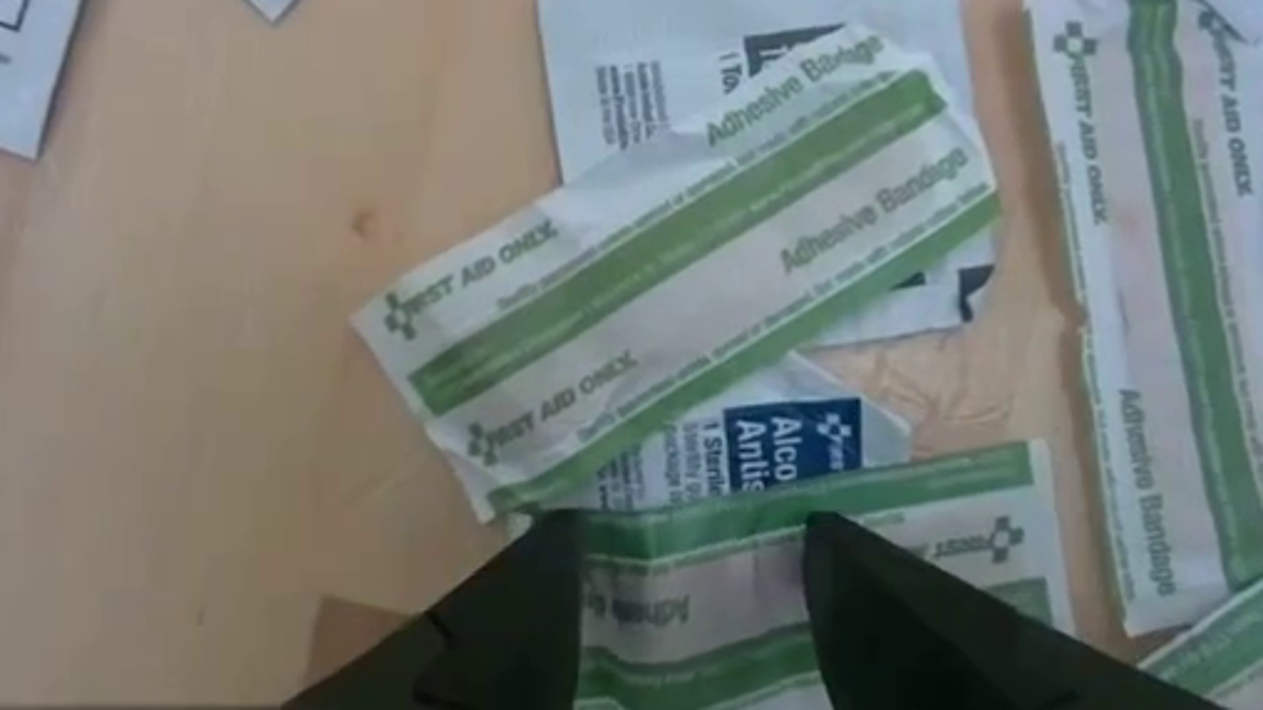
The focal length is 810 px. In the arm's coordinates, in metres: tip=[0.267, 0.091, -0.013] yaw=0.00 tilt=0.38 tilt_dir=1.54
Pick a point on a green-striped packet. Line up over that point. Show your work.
Green-striped packet: pixel (728, 587)
Where the gripper would land: (700, 544)
Offset right in the picture ≈ 0.003 m
Offset up in the picture ≈ -0.006 m
Picture right, in the arm's axes = (cos(yaw), sin(yaw)) = (cos(0.00), sin(0.00)) = (1.000, 0.000)
Picture up, in the arm's axes = (-sin(yaw), cos(yaw)) = (0.000, 1.000)
Move = offset right · picture right + offset up · picture up = 0.003 · (1.000, 0.000) + (-0.006) · (0.000, 1.000) = (0.003, -0.006) m
Goal = tip + move = (0.267, 0.091) + (0.003, -0.006) = (0.270, 0.085) m
Distance to move = √(0.003² + (-0.006)²) = 0.007 m
Lined up before the move (within 0.02 m)? 0.007 < 0.02, so yes
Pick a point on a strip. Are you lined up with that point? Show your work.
Strip: pixel (693, 281)
Where the gripper would land: (700, 544)
Offset right in the picture ≈ -0.002 m
Offset up in the picture ≈ 0.036 m
Picture right, in the arm's axes = (cos(yaw), sin(yaw)) = (cos(0.00), sin(0.00)) = (1.000, 0.000)
Picture up, in the arm's axes = (-sin(yaw), cos(yaw)) = (0.000, 1.000)
Move = offset right · picture right + offset up · picture up = -0.002 · (1.000, 0.000) + 0.036 · (0.000, 1.000) = (-0.002, 0.036) m
Goal = tip + move = (0.267, 0.091) + (-0.002, 0.036) = (0.265, 0.127) m
Distance to move = √((-0.002)² + 0.036²) = 0.036 m
Lined up (within 0.02 m)? 0.036 ≥ 0.02, so no
